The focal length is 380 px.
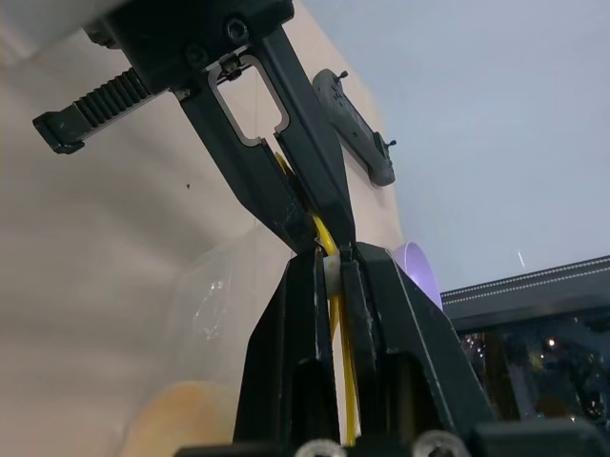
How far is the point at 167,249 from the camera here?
0.760ft

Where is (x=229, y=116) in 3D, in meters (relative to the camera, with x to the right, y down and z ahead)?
(-0.021, -0.032, 0.106)

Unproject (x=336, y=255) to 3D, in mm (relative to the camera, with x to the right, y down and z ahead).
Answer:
(8, 7, 90)

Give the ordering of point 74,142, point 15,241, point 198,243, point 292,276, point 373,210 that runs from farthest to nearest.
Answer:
point 373,210 → point 198,243 → point 15,241 → point 74,142 → point 292,276

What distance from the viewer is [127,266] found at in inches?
8.14

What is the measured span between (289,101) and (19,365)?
0.155m

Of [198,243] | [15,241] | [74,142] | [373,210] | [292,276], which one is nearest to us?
[292,276]

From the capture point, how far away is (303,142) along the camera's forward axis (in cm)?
10.8

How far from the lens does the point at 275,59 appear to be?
9.9cm

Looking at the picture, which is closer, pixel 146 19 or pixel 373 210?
pixel 146 19

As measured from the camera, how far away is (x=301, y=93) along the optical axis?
0.106 metres

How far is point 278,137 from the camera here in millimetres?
108

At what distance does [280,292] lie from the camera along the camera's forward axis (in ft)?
0.250

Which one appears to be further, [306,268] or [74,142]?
[74,142]

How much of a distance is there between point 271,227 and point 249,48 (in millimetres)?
51

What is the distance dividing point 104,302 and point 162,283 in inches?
1.46

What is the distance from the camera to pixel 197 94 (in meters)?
0.101

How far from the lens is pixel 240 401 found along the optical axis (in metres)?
0.061

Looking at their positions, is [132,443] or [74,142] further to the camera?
[132,443]

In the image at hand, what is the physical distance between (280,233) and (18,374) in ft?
0.429

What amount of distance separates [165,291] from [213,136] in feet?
0.471

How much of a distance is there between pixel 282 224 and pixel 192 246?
0.495ft

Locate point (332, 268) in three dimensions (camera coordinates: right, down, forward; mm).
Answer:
(7, 10, 87)
